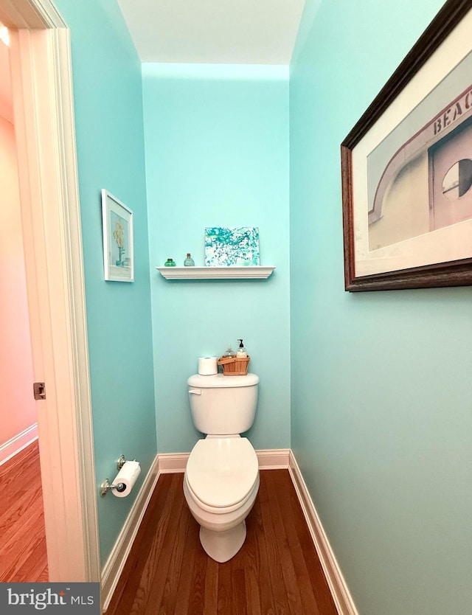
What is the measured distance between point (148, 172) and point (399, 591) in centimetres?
210

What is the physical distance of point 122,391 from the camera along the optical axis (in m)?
1.25

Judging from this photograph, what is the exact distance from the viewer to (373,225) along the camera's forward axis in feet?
2.51

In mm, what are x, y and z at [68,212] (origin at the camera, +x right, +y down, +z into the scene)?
(-536, -304, 859)

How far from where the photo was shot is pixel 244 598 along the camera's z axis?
1.08 metres

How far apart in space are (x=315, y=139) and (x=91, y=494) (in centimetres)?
174

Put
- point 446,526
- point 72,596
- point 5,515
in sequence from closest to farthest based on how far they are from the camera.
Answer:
point 446,526 → point 72,596 → point 5,515

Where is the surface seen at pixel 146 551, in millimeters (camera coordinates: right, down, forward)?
(-428, 1164, 1279)

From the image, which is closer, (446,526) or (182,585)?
(446,526)

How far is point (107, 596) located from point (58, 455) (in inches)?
26.3

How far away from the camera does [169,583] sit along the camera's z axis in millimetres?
1130

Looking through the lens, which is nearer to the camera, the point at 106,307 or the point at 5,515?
the point at 106,307

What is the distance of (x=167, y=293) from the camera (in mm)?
1734

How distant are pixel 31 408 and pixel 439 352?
2910 millimetres

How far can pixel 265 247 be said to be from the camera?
1.74m

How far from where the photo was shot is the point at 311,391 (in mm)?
1397

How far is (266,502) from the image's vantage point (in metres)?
1.56

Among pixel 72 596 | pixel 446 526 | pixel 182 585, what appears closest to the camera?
pixel 446 526

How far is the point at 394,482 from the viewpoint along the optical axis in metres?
0.71

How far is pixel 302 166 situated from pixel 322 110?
314 millimetres

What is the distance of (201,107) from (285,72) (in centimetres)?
56

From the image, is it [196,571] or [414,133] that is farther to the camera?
[196,571]

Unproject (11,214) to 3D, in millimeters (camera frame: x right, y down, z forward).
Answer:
(-1773, -731, 2115)
